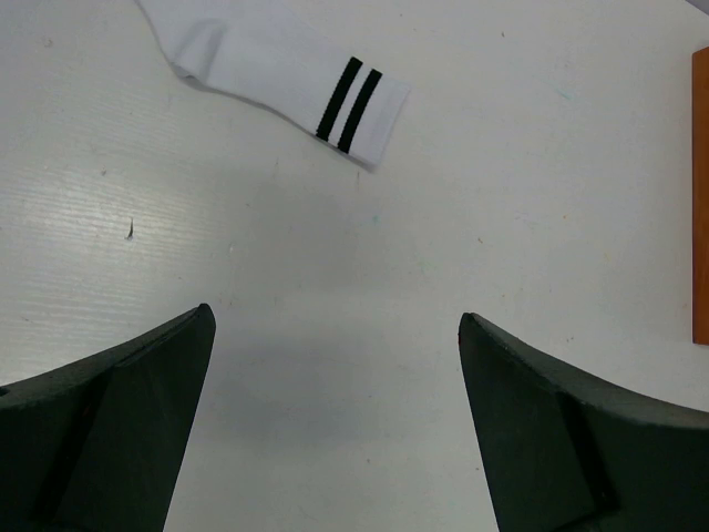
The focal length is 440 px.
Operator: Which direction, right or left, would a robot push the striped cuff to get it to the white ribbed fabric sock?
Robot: left
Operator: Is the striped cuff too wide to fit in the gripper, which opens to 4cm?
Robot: Yes.
